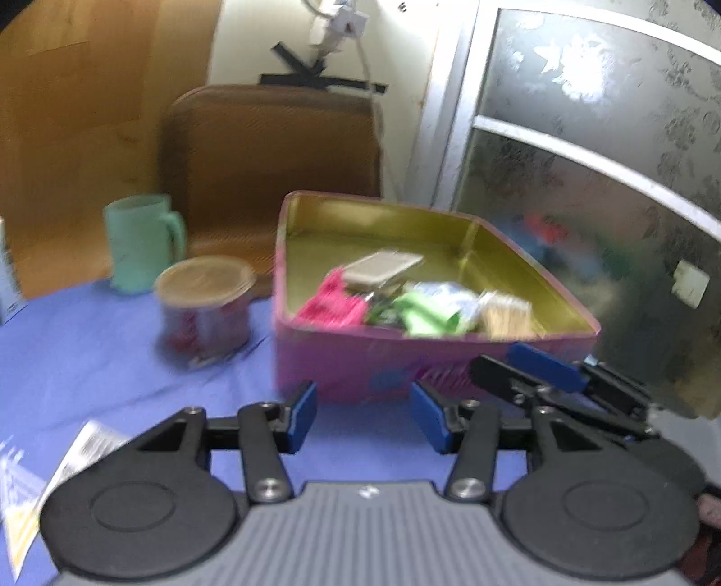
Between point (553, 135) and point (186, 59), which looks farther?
point (553, 135)

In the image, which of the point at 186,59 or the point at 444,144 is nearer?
the point at 186,59

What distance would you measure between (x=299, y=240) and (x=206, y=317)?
0.822 ft

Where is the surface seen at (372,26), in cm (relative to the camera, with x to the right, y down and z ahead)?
(0.8, -47.2, 41.4)

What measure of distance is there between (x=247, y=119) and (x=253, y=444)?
44.1 cm

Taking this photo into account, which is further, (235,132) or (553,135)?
(553,135)

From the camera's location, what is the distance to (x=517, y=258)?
420 mm

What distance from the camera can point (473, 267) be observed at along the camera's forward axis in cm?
50.9

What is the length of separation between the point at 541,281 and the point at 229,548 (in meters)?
0.414

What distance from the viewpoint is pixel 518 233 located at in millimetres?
549

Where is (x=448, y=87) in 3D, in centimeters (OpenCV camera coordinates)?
(15.3, -42.0, 52.4)

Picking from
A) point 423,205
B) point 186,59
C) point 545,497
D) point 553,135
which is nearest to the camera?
point 545,497

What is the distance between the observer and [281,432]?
0.093m

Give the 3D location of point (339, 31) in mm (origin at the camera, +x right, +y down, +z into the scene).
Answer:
(-40, -383, 347)

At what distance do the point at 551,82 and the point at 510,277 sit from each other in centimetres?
35.8

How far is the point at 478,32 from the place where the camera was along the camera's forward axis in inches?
17.97

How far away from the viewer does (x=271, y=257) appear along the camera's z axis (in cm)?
43.0

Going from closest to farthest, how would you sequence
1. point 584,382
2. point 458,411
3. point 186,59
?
point 458,411
point 584,382
point 186,59

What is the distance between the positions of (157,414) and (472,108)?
662mm

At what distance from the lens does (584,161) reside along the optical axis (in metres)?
0.416

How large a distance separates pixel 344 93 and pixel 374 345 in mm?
451

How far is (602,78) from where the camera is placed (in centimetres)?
33.6

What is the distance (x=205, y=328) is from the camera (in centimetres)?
24.2
